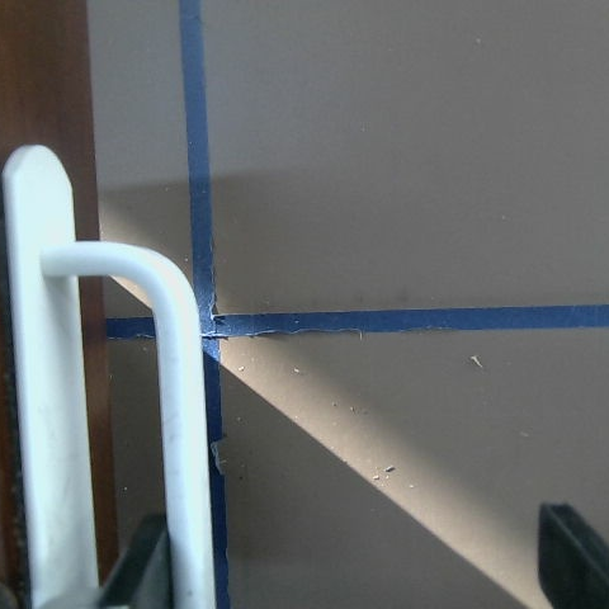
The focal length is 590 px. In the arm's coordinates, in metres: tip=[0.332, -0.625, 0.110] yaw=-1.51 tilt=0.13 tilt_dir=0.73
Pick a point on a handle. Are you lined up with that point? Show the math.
Handle: at (46, 254)
Going straight down, the gripper lands at: (361, 433)
Gap right in the image: about -0.064 m
Gap up in the image: about 0.071 m
Image right, in the arm's axes = (cos(yaw), sin(yaw)) = (cos(-1.51), sin(-1.51)) = (0.061, -0.998)
Image up, in the arm's axes = (-sin(yaw), cos(yaw)) = (0.998, 0.061)
Move = gap right * image right + gap up * image up = -0.064 * (0.061, -0.998) + 0.071 * (0.998, 0.061) = (0.067, 0.068) m
Target = tip + move = (0.332, -0.625) + (0.067, 0.068) = (0.399, -0.557) m
Length of the move = sqrt(0.067^2 + 0.068^2) = 0.095 m
Lined up (within 0.02 m)? 0.095 >= 0.02, so no
